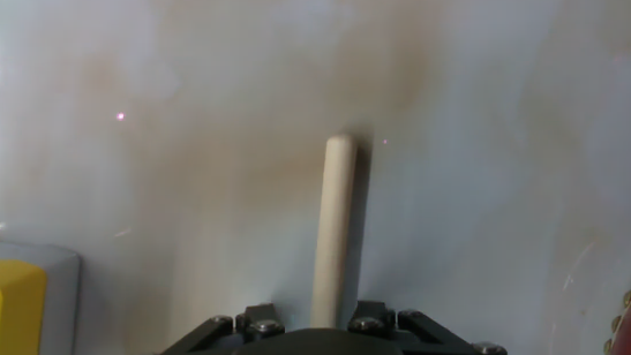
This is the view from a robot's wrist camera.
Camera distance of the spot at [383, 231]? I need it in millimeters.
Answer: 264
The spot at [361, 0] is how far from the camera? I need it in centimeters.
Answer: 26
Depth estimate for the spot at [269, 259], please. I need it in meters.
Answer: 0.27
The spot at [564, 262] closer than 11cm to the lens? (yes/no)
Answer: no
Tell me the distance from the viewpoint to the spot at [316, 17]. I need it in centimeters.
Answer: 26
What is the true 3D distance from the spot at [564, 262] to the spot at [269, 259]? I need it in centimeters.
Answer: 15
